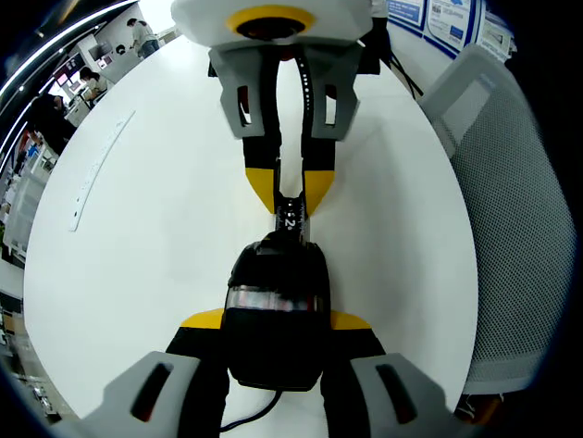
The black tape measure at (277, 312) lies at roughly 6.3 centimeters from the camera.
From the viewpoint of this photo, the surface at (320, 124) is 11.1 centimeters away.
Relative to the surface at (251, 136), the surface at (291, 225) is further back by 3.5 centimeters.
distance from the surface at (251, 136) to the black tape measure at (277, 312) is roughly 10.7 centimeters
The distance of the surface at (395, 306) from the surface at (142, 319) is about 23.4 centimeters.
